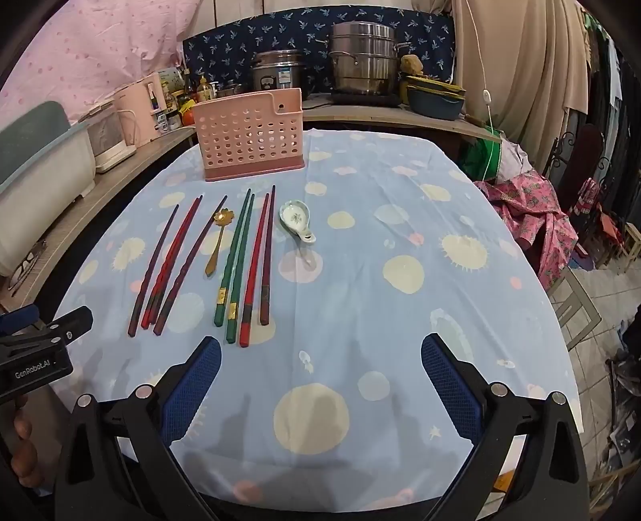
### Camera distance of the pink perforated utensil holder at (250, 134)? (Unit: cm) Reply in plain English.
The pink perforated utensil holder at (250, 134) appears at a camera distance of 35.8 centimetres.

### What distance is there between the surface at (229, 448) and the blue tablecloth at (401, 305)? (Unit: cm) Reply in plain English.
The distance separating the surface at (229, 448) and the blue tablecloth at (401, 305) is roughly 18.5 centimetres.

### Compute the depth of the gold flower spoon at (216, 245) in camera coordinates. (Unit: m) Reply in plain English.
The camera is separated from the gold flower spoon at (216, 245) by 0.281 metres.

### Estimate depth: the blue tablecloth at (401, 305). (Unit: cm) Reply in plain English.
The blue tablecloth at (401, 305) appears at a camera distance of 21.6 centimetres.

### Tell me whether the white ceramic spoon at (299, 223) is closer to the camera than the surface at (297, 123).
Yes.

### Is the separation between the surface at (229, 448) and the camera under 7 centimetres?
No.

